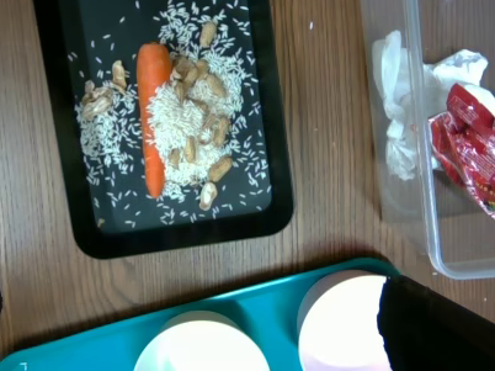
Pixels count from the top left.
What's the along-axis gap between the gripper tips and the black tray at <62, 112>? 10.4 inches
Depth to the red wrapper at <491, 162>, please. 12.0 inches
Going 17 inches along the direction the fingers point: short of the carrot at <153, 74> still? nope
Operator check: the carrot at <153, 74> left or right of TCP? left
How big is the sideways gap from the hand to the black tray at <62, 112>, and which way? 4.5 inches to the left
Which direction and how far sideways to align the fingertips with the red wrapper at <491, 162>? 9.1 inches to the right
